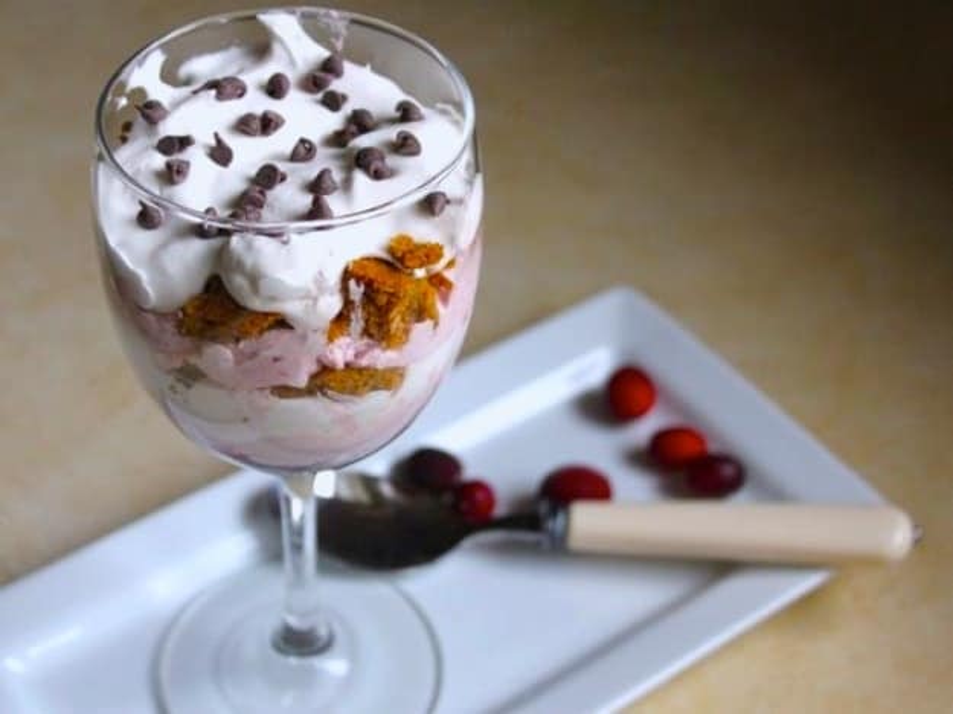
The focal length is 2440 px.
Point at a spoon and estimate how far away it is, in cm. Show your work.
Location: (610, 527)
Edges: (322, 522), (917, 536)
Apparent size = √((917 - 322)² + (536 - 522)²) = 595 px
Physical size ≈ 15.1 cm
Depth = focal length · physical size / apparent size = 2440 · 15.1 / 595 = 61.9 cm
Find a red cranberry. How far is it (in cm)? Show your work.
Location: (575, 485)
Edges: (540, 485), (610, 484)
Apparent size = √((610 - 540)² + (485 - 484)²) = 70 px
Physical size ≈ 1.9 cm
Depth = focal length · physical size / apparent size = 2440 · 1.9 / 70 = 66.2 cm
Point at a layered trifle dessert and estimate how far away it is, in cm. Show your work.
Location: (288, 246)
Edges: (261, 17), (334, 466)
Apparent size = √((334 - 261)² + (466 - 17)²) = 455 px
Physical size ≈ 9.7 cm
Depth = focal length · physical size / apparent size = 2440 · 9.7 / 455 = 52.0 cm
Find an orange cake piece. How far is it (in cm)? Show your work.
Location: (345, 382)
Edges: (272, 391), (403, 376)
Apparent size = √((403 - 272)² + (391 - 376)²) = 132 px
Physical size ≈ 2.8 cm
Depth = focal length · physical size / apparent size = 2440 · 2.8 / 132 = 51.8 cm
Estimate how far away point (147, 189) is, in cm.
51.0
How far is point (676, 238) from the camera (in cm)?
75.2
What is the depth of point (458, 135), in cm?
53.6
